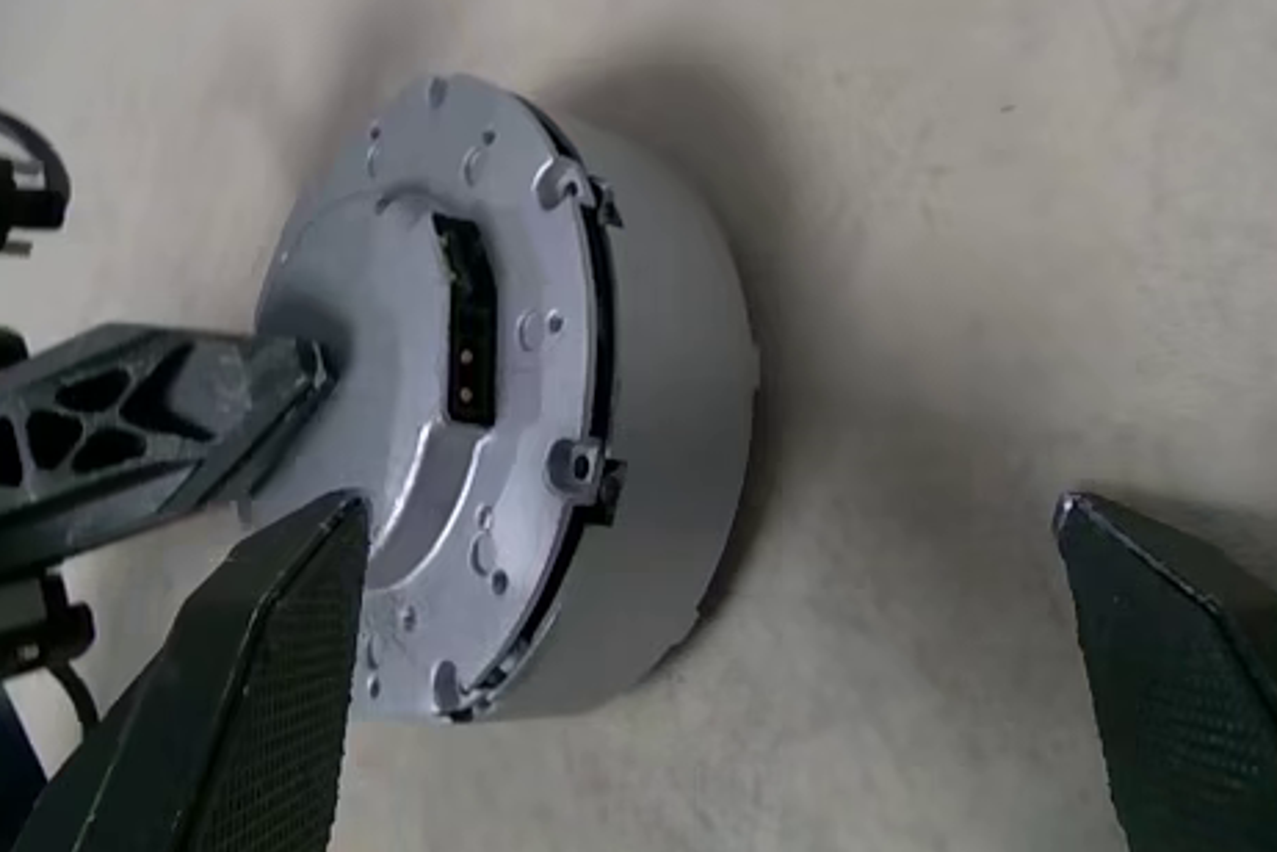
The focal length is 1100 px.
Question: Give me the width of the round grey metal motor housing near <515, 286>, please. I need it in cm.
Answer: Somewhere near 5.5 cm.

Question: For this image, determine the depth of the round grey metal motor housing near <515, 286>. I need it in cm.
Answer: Looks like 12.8 cm.

